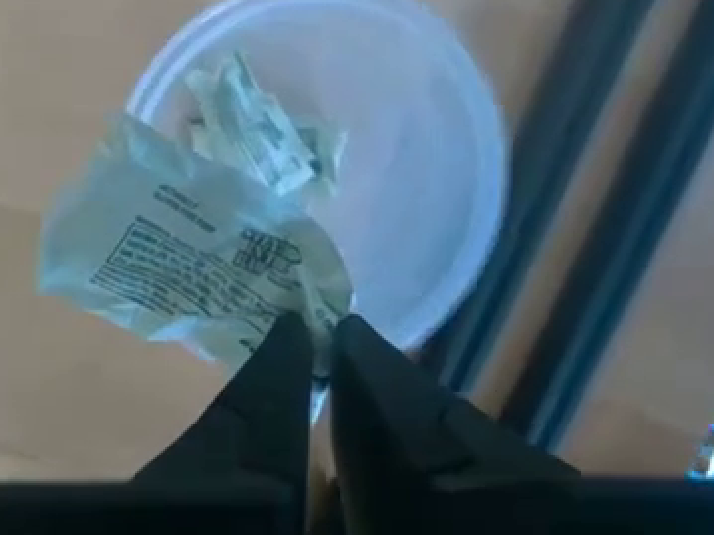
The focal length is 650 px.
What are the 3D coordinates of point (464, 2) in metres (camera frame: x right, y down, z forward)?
(0.040, -0.102, 0.253)

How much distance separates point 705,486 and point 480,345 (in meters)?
0.247

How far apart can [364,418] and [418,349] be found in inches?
8.21

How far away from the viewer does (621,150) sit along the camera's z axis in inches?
11.46

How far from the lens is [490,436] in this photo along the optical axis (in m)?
0.067

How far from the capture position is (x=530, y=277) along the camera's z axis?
293mm

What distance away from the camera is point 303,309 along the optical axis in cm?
10.3

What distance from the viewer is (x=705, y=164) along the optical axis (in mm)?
306

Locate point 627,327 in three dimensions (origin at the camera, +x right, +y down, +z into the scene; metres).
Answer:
(0.121, 0.027, 0.319)

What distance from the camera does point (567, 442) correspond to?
321 millimetres

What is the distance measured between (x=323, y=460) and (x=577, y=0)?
21.7 centimetres

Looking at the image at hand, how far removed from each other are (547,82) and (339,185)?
98 mm

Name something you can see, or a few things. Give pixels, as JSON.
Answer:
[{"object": "pale green packet", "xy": [189, 261]}, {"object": "cup", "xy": [434, 142]}]

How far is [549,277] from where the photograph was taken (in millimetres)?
297

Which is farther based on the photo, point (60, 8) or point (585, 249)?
point (585, 249)

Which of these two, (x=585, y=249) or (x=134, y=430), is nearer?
(x=134, y=430)

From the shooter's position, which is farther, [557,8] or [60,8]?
[557,8]

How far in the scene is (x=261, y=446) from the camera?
2.40 inches
